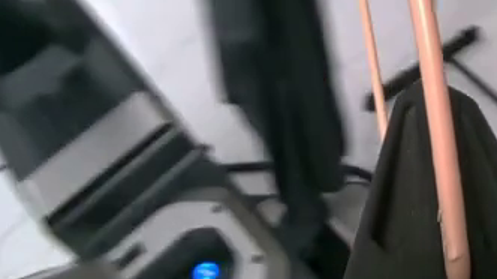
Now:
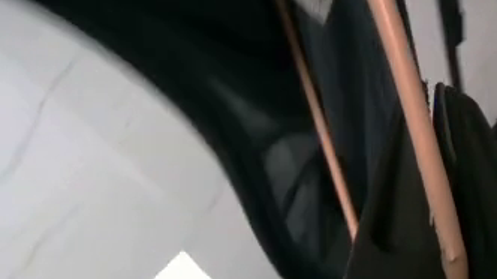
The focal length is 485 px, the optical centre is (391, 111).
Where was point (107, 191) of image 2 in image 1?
[94, 7]
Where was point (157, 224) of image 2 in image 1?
[135, 45]
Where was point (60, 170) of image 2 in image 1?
out of view
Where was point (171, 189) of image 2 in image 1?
[154, 20]
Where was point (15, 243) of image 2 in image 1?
out of view
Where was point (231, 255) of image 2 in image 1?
[195, 86]
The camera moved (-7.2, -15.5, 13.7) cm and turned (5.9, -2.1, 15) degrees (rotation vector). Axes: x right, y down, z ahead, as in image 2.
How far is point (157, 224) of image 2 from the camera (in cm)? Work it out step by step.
Match in image 1: (135, 45)
Lens distortion: small
Corrected for the turn = (135, 45) rotated by (-5.9, 2.1, -15) degrees = (156, 160)
Parallax in y = 160 - 224 = -64 px
Pixels from centre = 160 - 111 = 49 px
Depth = (focal length * move down - pixels from centre * move ahead) / parallax = (485 * (-15.5) - 49 * 13.7) / (-64) = (-7517.5 - 671.3) / (-64) = -8188.8 / (-64) = 128.0 cm
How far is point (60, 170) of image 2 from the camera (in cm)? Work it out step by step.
Match in image 1: out of view, so can't triangulate
Estimated depth ≈ 145.3 cm
